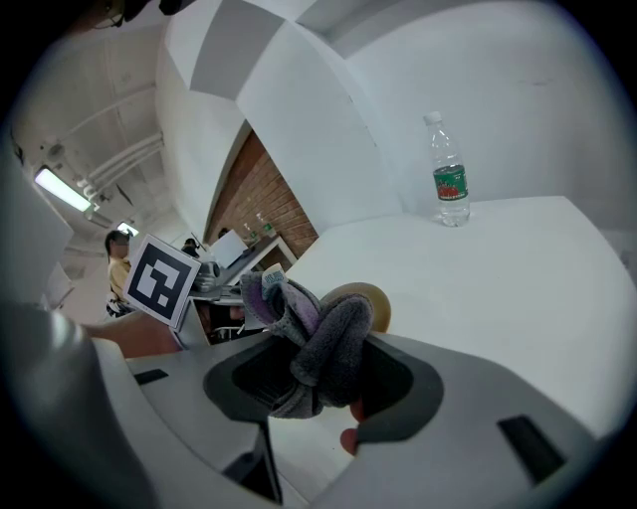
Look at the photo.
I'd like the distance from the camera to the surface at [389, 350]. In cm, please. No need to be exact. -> 7 centimeters
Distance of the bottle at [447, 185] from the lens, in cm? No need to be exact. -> 22 centimeters
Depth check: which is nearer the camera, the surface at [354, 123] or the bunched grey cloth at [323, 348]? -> the bunched grey cloth at [323, 348]
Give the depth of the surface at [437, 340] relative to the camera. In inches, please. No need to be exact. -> 5 inches
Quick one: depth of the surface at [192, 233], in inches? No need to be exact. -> 126 inches
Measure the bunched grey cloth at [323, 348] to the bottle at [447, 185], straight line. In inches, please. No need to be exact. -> 13 inches
